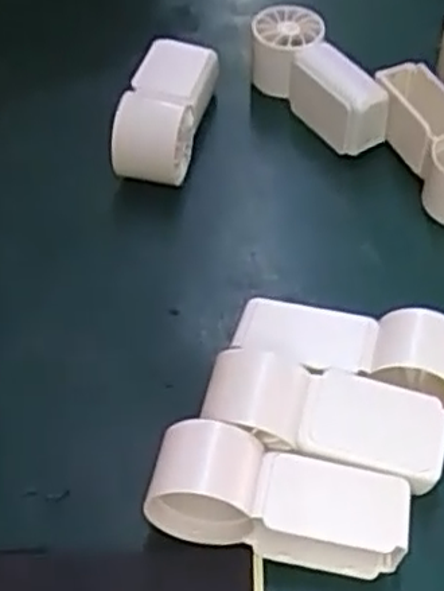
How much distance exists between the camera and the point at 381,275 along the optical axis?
1.298 ft

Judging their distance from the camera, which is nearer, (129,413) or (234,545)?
(234,545)

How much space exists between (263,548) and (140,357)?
0.315 feet

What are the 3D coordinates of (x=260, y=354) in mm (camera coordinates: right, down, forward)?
(14, 22, 315)

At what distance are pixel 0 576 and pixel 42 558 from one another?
0.018 meters

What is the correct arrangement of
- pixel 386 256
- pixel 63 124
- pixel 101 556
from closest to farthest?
pixel 101 556 < pixel 386 256 < pixel 63 124

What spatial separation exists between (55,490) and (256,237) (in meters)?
0.153

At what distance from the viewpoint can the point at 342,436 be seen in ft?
1.012

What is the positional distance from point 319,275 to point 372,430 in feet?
0.327

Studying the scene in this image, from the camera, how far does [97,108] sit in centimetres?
43.3

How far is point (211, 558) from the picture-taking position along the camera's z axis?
306 mm

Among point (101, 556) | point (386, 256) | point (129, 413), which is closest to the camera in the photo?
point (101, 556)

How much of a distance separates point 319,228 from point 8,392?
0.163m

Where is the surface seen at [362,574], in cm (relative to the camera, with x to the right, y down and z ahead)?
(5.2, 10.3, 30.2)

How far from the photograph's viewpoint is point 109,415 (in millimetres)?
341

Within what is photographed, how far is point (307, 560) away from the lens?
11.93 inches

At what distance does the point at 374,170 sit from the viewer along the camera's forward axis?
0.443 m

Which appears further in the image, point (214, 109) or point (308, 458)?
point (214, 109)

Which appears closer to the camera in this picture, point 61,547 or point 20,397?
point 61,547

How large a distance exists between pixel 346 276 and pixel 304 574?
5.70 inches

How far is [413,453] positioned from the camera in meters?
0.304

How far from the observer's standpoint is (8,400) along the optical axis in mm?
349

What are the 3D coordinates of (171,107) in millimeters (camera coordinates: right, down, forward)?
(-22, -85, 399)
